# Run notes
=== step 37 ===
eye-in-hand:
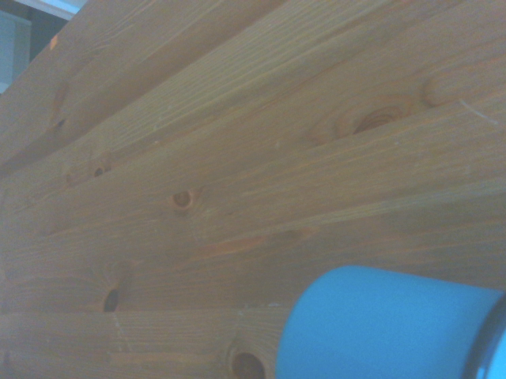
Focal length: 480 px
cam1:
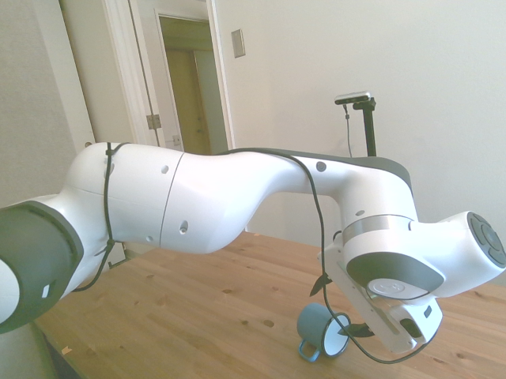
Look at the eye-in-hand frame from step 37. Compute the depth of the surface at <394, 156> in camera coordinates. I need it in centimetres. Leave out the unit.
25.0
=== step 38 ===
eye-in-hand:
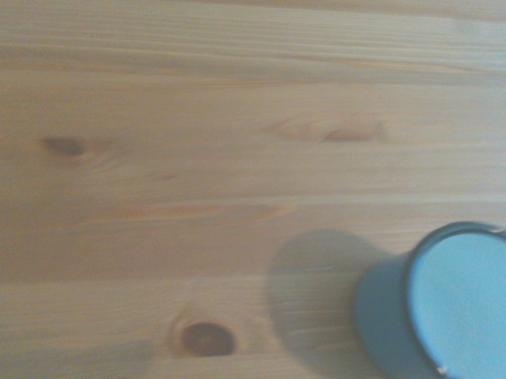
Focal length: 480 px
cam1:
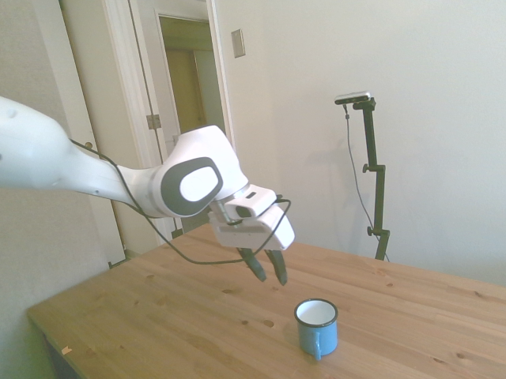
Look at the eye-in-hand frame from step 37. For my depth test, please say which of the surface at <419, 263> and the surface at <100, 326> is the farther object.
surface at <100, 326>
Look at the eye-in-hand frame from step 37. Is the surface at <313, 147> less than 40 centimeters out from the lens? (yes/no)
yes
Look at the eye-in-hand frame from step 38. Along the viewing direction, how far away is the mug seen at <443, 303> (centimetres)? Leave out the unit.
23.9
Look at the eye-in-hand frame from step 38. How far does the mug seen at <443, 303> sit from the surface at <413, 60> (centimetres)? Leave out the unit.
20.2
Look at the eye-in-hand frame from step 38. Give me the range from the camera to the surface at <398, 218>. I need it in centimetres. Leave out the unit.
32.3
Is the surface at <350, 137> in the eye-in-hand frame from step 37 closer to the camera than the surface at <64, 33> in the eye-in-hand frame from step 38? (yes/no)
yes
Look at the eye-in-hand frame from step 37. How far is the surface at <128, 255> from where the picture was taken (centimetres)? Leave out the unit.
43.4
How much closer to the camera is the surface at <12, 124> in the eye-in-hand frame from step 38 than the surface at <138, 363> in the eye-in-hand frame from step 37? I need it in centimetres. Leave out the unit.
10.5
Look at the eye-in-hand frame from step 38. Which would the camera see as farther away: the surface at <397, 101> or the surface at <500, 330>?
surface at <397, 101>
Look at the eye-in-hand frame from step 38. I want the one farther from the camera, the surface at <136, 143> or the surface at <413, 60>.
surface at <413, 60>
